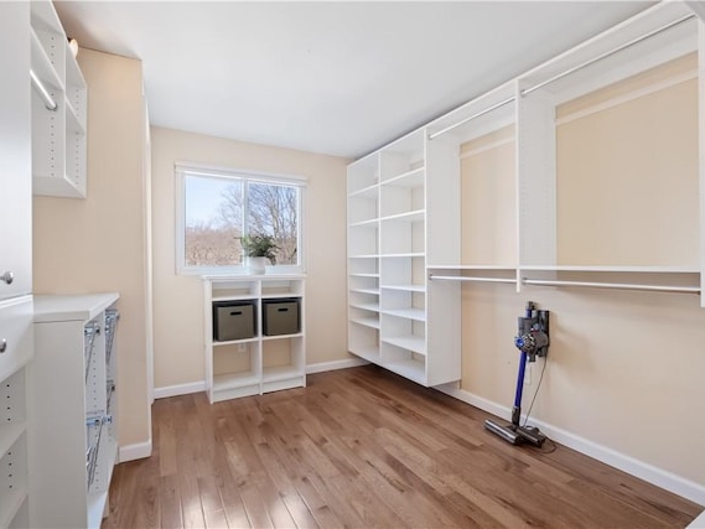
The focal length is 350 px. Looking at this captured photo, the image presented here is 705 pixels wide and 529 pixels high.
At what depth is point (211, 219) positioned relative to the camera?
3.47 m

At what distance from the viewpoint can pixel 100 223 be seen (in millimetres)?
2062

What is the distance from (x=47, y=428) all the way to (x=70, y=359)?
220mm

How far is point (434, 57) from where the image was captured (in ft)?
7.02

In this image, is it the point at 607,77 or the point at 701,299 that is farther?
the point at 607,77

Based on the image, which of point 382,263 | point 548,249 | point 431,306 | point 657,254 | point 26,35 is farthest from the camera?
point 382,263

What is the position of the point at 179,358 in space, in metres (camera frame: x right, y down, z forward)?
(-1.59, 0.86, 3.22)

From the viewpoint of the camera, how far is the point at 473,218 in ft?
9.50

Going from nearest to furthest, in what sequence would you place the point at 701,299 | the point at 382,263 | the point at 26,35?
the point at 26,35 → the point at 701,299 → the point at 382,263

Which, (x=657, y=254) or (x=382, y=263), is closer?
(x=657, y=254)

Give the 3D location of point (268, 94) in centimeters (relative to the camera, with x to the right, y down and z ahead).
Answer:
(-62, -125, 259)

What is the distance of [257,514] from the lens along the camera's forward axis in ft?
5.51

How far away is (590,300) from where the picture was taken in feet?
7.03

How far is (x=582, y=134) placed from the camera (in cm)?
216

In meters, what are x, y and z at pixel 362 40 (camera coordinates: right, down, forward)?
(0.05, -1.26, 1.97)

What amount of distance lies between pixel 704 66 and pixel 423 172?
174cm

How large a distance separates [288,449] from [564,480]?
1607 mm

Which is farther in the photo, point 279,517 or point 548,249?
point 548,249

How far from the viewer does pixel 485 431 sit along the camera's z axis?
245 centimetres

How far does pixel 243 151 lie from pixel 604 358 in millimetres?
3429

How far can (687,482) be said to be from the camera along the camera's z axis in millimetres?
1742

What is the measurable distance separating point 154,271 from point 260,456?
6.23 feet

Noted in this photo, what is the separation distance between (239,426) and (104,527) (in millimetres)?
1050
